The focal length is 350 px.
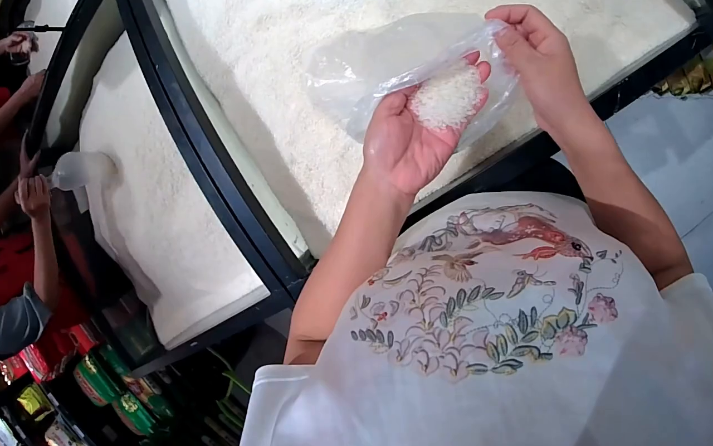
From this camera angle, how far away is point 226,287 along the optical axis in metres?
0.791

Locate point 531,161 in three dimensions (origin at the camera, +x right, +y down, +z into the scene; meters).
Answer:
(0.204, -0.070, 0.361)

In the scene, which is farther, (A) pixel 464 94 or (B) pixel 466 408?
(A) pixel 464 94

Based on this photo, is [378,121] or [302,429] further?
[378,121]

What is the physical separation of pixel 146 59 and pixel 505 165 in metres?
0.565

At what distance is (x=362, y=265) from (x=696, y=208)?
146.9 cm

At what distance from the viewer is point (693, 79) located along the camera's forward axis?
367mm

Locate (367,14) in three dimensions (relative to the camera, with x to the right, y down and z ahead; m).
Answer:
(0.008, -0.299, 0.430)

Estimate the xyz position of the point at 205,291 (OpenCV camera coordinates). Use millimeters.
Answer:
(-394, 184, 822)

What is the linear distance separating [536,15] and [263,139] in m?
0.438

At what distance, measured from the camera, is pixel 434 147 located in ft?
0.959

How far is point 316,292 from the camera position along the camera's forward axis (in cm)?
34.4

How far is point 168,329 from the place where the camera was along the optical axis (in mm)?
930

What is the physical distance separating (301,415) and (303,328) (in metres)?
0.162

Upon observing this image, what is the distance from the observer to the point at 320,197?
0.537 metres

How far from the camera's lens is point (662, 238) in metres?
0.221

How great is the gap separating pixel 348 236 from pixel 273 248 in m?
0.201

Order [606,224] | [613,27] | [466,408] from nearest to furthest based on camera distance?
[466,408] < [606,224] < [613,27]

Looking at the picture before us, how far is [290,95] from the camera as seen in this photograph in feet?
1.658

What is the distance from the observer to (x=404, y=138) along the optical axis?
0.287 meters

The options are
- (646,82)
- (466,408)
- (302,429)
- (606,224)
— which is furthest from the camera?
(646,82)

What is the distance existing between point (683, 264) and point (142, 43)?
79.5 cm
